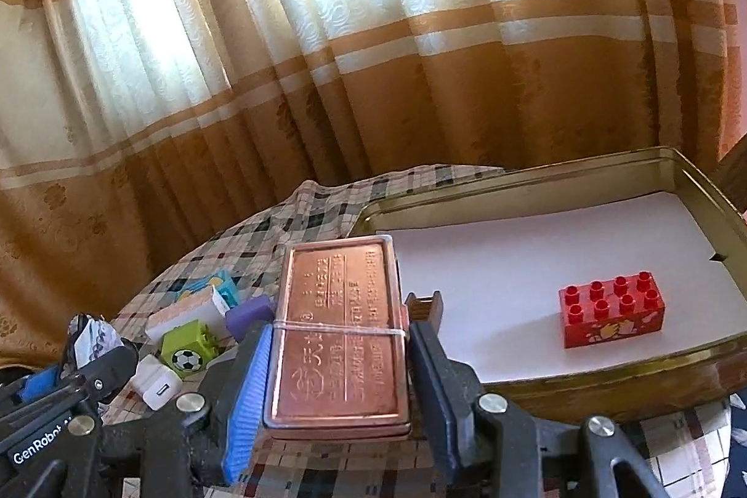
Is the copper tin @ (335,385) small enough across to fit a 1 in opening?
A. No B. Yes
A.
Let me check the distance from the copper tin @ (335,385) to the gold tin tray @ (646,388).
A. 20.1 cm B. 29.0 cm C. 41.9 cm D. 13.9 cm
D.
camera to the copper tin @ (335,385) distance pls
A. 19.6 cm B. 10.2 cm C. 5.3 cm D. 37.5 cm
B.
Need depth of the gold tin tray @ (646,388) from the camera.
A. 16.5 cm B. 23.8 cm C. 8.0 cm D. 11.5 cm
D.
